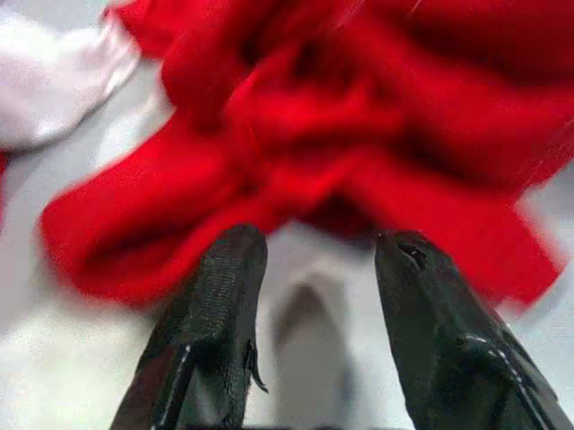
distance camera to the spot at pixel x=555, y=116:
11.1 cm.
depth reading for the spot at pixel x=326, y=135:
11.3 cm.
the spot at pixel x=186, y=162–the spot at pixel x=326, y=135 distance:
4.9 cm.
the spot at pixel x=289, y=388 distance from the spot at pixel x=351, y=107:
8.4 cm.
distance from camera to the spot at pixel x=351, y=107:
11.1 cm.
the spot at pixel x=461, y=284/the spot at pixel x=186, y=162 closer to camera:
The spot at pixel x=461, y=284.
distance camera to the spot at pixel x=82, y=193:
11.7 cm.
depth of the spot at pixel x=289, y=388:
10.3 cm.
